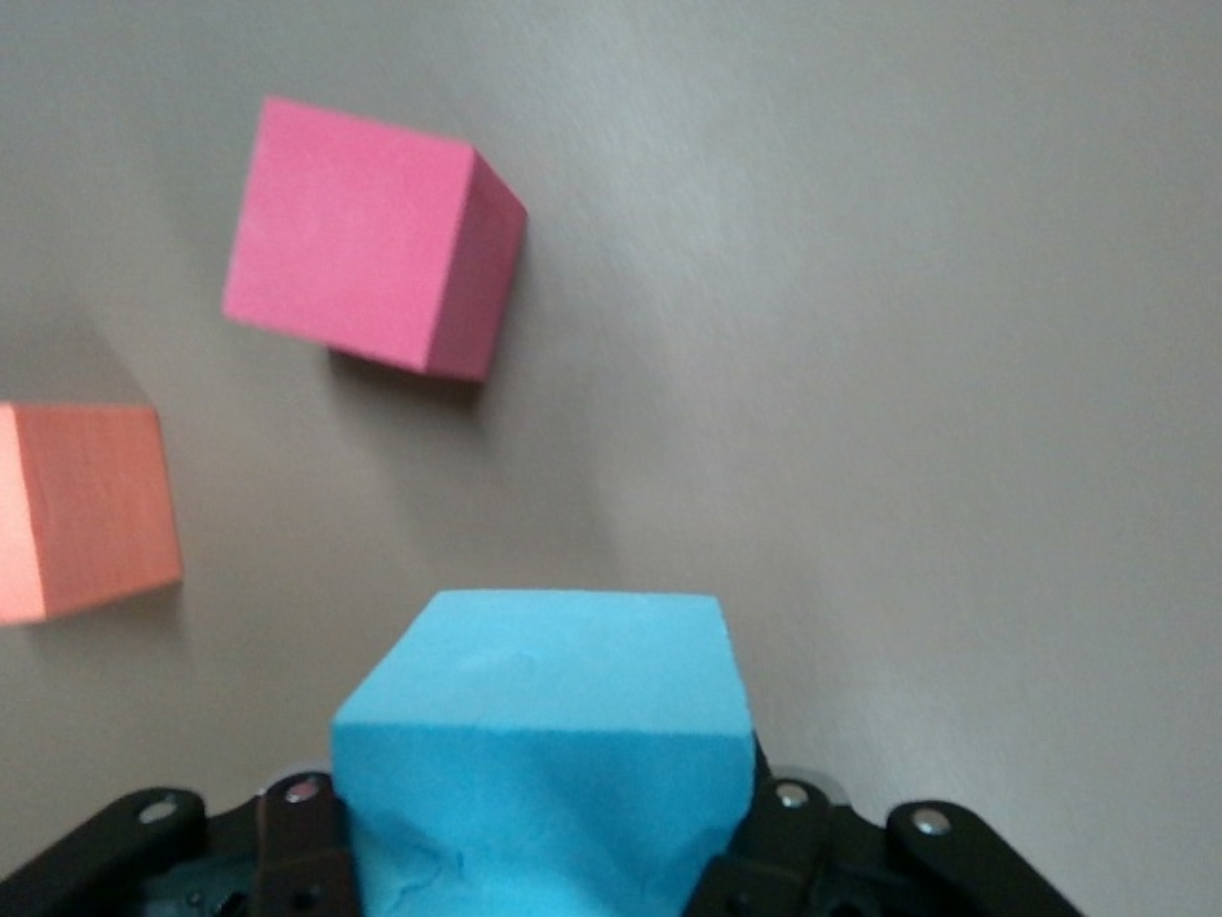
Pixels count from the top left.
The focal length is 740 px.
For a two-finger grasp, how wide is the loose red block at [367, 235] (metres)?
0.083 metres.
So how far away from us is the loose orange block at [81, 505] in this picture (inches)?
9.0 inches.
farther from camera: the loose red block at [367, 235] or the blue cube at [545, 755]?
The loose red block.
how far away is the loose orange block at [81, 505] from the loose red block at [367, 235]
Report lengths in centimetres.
12.9 centimetres.
